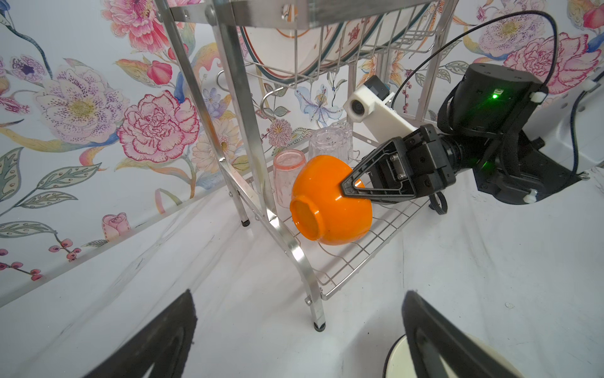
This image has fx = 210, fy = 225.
Q1. How far do I shift left or right to line up with the dish rack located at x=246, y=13?
(A) 2.8 centimeters right (B) 2.8 centimeters left
A1. (B)

Q2. what's the forward distance to the dish rack from the fingertips along the approach axis
(A) 31.2 centimeters (B) 16.4 centimeters (C) 4.6 centimeters (D) 8.7 centimeters
A2. (D)

Q3. left shift needed to align gripper with the orange bowl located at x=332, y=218?
(A) No (B) Yes
A3. (A)

Q4. How far is the orange bowl in front of your fingers, counting only the direction they point?
(A) 8.6 centimeters (B) 13.5 centimeters
A4. (B)

